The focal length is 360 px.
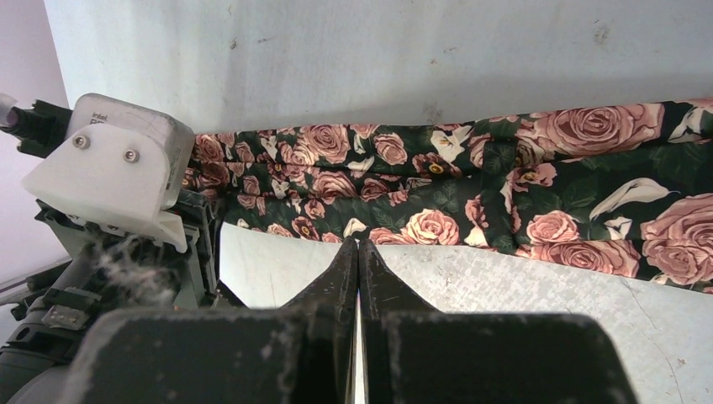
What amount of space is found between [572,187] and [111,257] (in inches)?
8.57

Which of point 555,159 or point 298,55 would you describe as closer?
point 555,159

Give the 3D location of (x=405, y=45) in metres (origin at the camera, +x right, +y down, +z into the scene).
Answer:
(0.022, -0.074, 0.169)

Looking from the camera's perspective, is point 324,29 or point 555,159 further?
point 324,29

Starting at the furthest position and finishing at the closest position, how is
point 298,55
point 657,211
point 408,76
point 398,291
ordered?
point 298,55
point 408,76
point 657,211
point 398,291

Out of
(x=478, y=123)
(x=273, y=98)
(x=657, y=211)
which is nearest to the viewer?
(x=657, y=211)

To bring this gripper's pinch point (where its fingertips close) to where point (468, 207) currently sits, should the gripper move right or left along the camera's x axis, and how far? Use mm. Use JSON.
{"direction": "right", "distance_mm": 50}

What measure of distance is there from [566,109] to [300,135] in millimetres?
145

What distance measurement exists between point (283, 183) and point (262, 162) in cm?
2.6

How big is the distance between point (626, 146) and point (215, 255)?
9.69 inches

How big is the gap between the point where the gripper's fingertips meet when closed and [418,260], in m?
0.071

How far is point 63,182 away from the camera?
13.7cm

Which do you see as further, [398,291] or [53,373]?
[53,373]

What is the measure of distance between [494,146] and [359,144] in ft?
0.240

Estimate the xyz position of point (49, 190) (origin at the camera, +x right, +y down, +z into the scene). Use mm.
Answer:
(-118, -5, 136)

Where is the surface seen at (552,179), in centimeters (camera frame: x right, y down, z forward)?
(7.5, -0.9, 14.0)

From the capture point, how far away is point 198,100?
0.958ft

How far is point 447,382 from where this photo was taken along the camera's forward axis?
0.030 metres

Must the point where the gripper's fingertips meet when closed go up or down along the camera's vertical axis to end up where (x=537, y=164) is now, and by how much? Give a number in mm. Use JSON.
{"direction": "up", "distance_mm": 33}

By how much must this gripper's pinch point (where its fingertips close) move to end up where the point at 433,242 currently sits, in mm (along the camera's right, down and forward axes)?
(38, 3, 36)

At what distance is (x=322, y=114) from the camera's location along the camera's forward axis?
21.5 cm

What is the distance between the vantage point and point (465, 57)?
154 mm

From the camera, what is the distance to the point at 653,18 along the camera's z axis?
11.5cm

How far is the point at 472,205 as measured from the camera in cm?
16.2

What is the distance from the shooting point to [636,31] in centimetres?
11.8

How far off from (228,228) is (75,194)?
202 mm

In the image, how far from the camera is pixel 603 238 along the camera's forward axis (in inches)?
5.40
